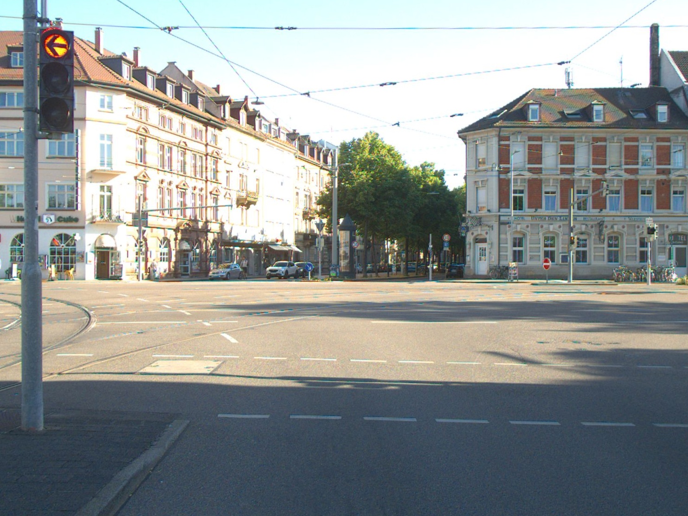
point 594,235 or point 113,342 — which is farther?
point 594,235

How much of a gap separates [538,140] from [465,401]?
2077 inches

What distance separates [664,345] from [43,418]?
35.2ft

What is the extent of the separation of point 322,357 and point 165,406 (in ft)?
13.1

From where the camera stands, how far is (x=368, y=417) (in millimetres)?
7073

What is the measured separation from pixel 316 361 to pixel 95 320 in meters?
8.10

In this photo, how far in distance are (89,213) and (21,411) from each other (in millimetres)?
52835

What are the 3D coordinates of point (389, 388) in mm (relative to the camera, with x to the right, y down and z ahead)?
(509, 1411, 8508)

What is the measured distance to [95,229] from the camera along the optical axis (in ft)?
188

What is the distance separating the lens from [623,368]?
10.5 m

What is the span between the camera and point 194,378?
862 cm

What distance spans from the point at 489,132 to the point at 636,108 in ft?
41.1

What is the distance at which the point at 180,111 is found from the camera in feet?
219

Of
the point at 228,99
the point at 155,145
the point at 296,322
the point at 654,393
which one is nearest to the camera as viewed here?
the point at 654,393

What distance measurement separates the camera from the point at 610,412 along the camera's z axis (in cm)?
754

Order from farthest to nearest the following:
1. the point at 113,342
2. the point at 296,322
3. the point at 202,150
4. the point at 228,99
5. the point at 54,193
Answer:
1. the point at 228,99
2. the point at 202,150
3. the point at 54,193
4. the point at 296,322
5. the point at 113,342

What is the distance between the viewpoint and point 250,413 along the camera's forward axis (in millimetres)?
7036

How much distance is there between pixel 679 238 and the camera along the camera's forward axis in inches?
2303

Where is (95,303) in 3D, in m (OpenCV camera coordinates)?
(-7.47, 1.30, 22.45)

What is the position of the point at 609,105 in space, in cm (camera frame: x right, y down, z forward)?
(2156, -1184, 6090)

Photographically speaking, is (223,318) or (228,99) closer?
(223,318)

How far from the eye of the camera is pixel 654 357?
11.6m

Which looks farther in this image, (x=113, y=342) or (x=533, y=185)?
(x=533, y=185)
